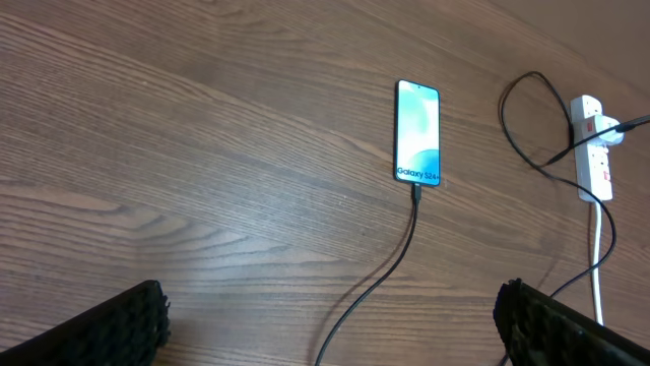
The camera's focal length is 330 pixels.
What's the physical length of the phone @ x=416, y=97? Roughly 6 inches at its longest.
